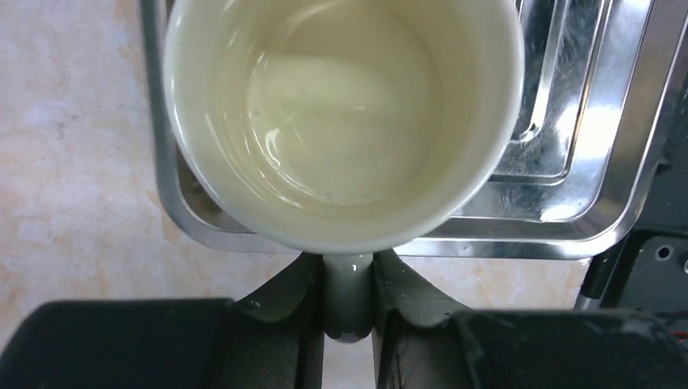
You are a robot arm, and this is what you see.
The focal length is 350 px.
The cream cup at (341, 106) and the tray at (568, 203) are 147 mm apart.
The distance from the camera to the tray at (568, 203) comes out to 196 mm.
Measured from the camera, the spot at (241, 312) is 40 mm away.
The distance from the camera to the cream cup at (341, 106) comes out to 132 mm.
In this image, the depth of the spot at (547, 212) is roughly 197 mm.
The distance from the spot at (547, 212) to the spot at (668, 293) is 96 mm.
